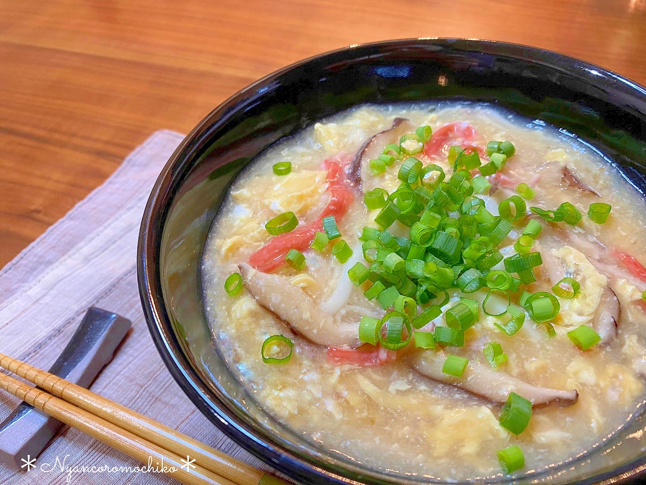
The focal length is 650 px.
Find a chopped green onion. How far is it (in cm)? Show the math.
Location: (515, 414)
Edges: (512, 432), (518, 395)
Apparent span = sqrt((518 - 512)^2 + (432 - 395)^2) = 37 px
Actual span ≈ 1.1 cm
Depth = focal length * actual span / apparent span = 650 * 1.1 / 37 = 19.3 cm
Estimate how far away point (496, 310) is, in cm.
21.7
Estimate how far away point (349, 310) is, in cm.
22.8
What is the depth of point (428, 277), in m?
0.215
